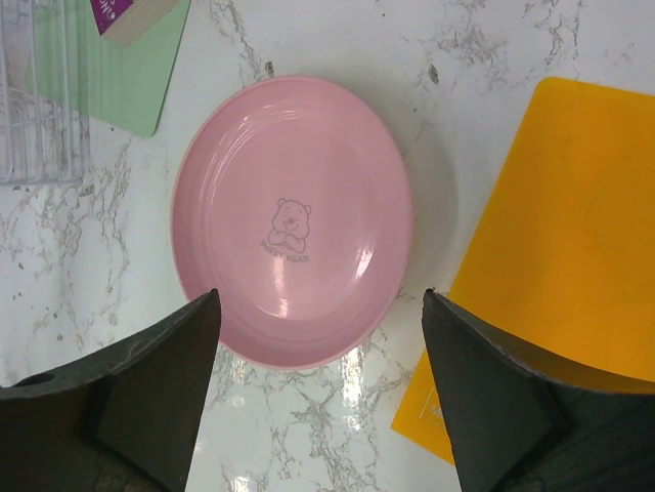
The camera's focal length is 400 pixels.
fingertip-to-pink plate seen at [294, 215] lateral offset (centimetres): 2 to the left
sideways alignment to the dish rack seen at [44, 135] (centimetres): 31 to the left
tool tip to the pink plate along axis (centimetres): 14
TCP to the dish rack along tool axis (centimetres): 30
